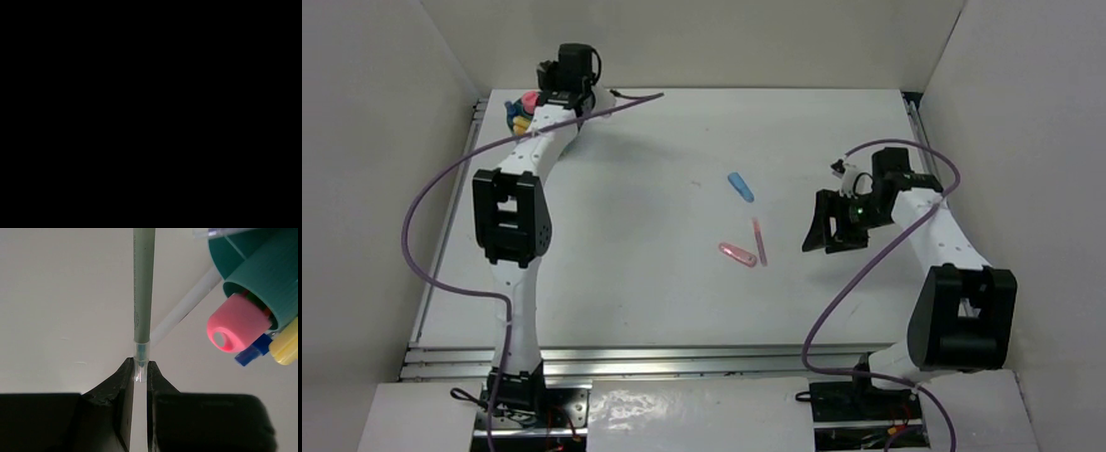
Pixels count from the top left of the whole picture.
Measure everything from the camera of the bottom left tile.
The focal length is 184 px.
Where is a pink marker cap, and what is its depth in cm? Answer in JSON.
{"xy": [237, 328], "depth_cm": 14.4}
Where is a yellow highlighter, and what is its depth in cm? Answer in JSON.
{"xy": [285, 347], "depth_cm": 15.6}
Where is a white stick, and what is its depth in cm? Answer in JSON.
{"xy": [186, 305], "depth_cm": 43.9}
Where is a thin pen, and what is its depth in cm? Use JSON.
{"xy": [142, 284], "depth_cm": 9.9}
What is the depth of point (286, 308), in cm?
13.2
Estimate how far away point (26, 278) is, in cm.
20.3
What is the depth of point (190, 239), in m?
0.32
